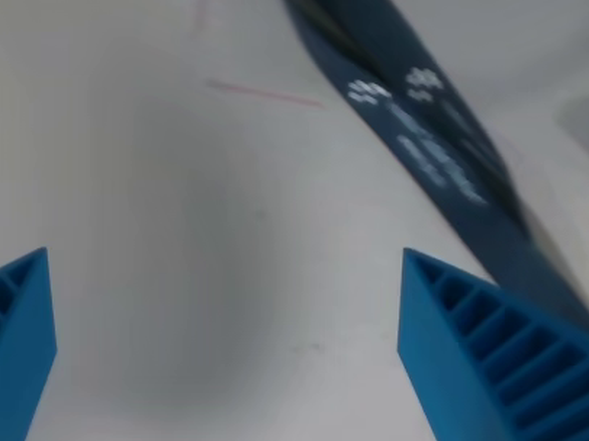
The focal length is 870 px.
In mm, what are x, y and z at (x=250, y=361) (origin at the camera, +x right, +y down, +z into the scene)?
(-19, 62, 384)

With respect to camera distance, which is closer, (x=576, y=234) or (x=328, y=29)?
(x=328, y=29)

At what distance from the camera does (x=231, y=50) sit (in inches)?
13.09

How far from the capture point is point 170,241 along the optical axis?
14.16 inches

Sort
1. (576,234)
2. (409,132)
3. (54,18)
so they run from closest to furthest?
(54,18) < (409,132) < (576,234)

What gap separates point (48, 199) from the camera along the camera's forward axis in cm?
34.9

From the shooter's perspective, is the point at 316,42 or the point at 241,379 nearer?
the point at 316,42

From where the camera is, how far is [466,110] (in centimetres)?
34.6

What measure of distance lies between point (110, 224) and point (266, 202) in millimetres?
64

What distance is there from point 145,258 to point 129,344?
42 millimetres

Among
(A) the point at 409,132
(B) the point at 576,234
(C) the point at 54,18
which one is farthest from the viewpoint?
(B) the point at 576,234

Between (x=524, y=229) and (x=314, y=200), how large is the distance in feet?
0.272

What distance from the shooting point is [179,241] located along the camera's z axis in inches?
14.17

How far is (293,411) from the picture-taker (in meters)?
0.395

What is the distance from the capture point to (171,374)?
384 millimetres

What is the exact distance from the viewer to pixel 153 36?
1.078ft

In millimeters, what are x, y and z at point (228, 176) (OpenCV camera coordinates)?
(-26, -18, 351)

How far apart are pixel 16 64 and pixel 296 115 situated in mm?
108

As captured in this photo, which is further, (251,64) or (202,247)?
(202,247)

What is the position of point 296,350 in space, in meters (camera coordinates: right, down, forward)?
(0.001, 0.057, 0.383)

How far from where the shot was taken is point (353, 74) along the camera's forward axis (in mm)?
334

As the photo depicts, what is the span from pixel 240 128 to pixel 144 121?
1.47 inches

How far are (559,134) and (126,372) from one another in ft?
0.673
